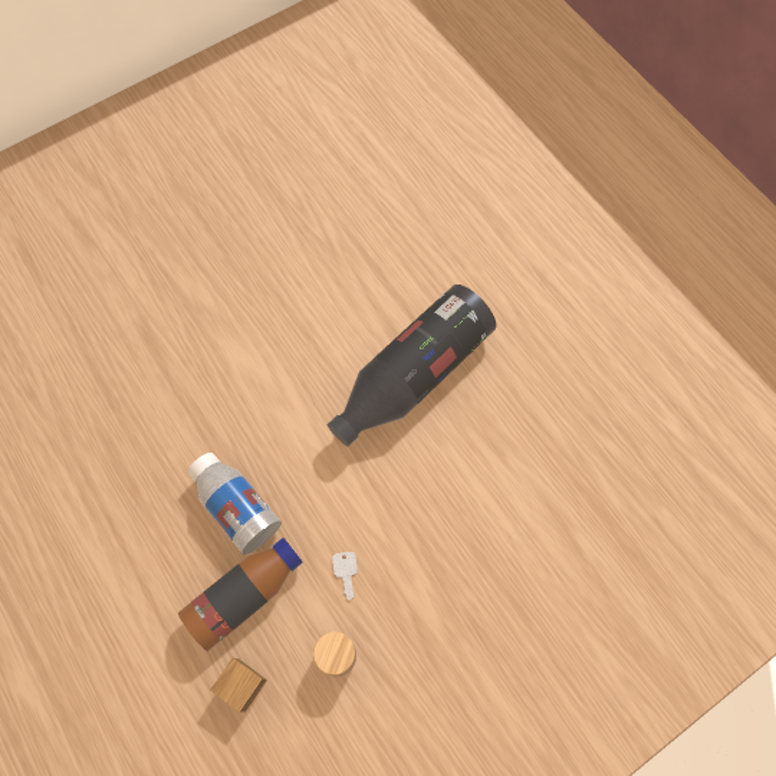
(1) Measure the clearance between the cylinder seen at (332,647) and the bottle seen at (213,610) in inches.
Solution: 2.3 inches
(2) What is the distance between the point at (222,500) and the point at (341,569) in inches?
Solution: 5.1 inches
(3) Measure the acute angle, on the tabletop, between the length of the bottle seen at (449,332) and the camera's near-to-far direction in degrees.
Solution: 46 deg
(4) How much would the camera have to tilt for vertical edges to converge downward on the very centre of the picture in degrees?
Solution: 22 deg
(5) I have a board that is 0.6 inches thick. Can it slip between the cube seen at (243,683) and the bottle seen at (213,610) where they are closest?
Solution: yes
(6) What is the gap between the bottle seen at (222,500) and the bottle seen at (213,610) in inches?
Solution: 0.2 inches
